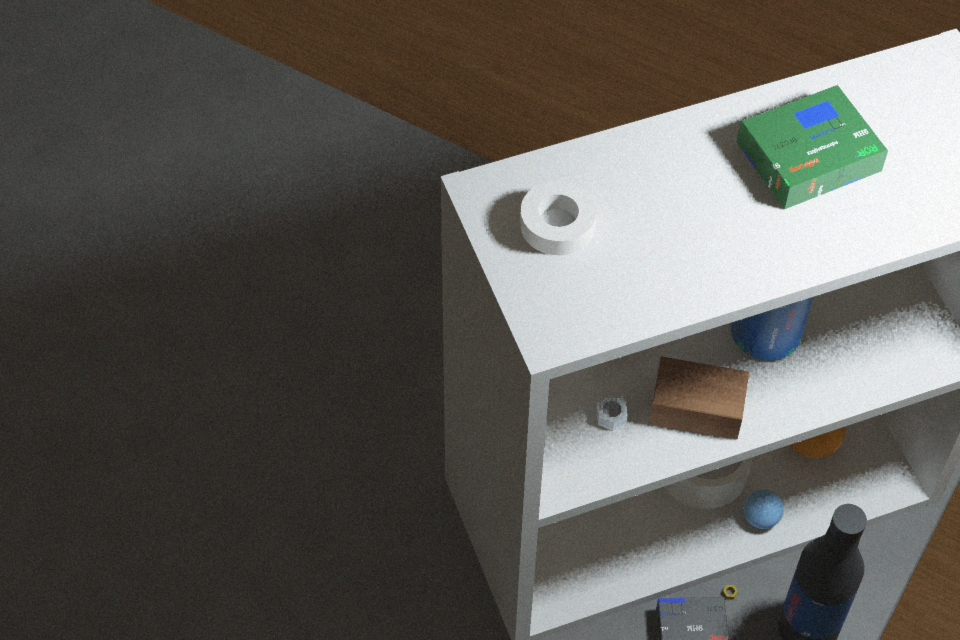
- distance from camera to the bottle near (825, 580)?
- around 1.66 meters
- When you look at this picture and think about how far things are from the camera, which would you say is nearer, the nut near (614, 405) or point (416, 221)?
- the nut near (614, 405)
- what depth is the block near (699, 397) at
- around 1.60 meters
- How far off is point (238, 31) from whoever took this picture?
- around 3.16 meters
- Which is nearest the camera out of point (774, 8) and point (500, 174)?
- point (500, 174)
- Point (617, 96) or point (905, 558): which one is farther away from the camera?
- point (617, 96)
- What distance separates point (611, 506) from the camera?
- around 1.85 meters
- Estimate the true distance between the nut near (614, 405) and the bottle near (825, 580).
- around 0.26 meters
